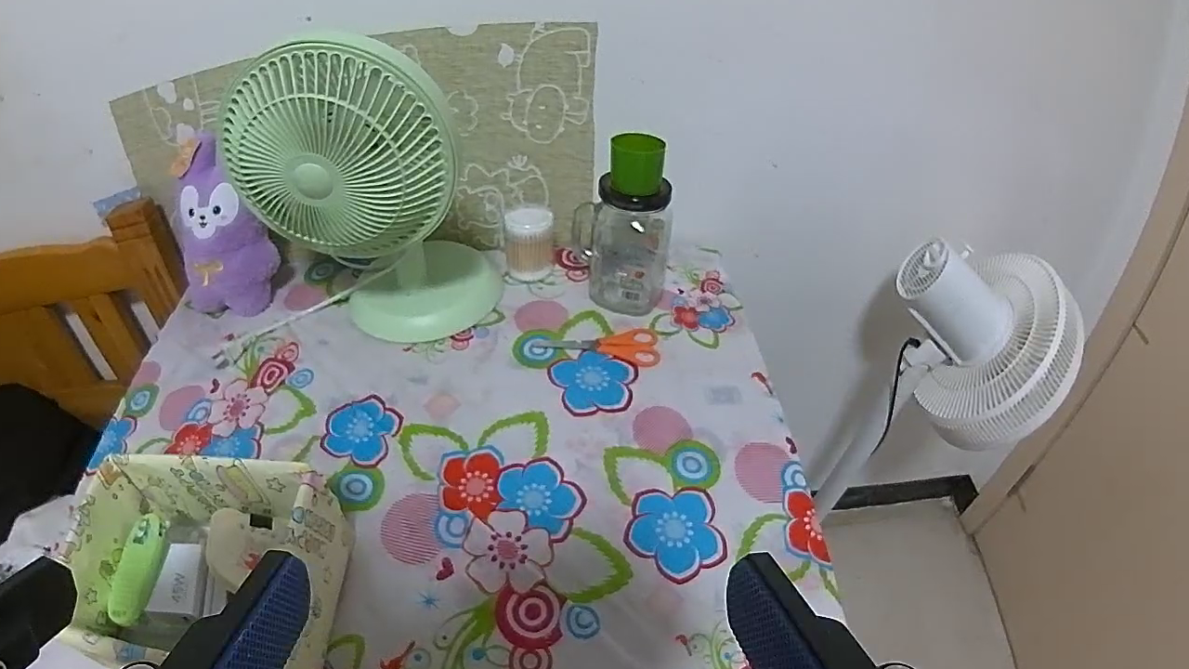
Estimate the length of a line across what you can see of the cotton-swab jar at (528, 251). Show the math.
Actual size ≈ 8.7 cm
Opposite edges: (528, 205), (528, 281)
Size in the image = 281 − 205 = 76 px
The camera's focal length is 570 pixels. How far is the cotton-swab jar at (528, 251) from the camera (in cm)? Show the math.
Distance from the camera = focal length × actual size / size in the image = 570 × 8.7 / 76 = 65.2 cm
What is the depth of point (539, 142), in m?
0.604
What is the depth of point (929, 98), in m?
0.508
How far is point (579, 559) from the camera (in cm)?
41.4
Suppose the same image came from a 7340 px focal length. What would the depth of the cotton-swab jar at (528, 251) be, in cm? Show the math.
Distance from the camera = focal length × actual size / size in the image = 7340 × 8.7 / 76 = 840.2 cm
